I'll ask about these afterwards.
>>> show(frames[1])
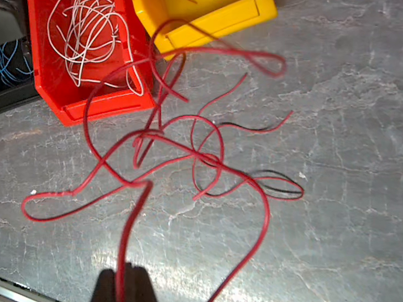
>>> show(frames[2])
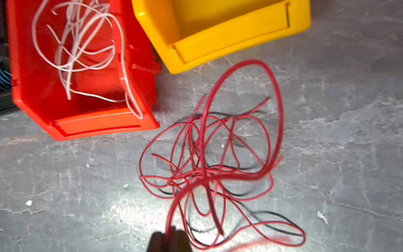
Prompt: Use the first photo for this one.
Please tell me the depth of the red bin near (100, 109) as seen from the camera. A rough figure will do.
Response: 412 millimeters

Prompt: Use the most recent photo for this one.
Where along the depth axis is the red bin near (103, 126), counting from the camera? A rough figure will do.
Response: 255 millimeters

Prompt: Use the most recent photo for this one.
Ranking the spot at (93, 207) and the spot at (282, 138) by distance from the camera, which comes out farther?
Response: the spot at (93, 207)

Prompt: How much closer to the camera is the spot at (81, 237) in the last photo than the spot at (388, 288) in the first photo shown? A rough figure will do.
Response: 79 millimeters

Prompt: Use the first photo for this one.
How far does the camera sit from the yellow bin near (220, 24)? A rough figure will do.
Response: 373 millimeters

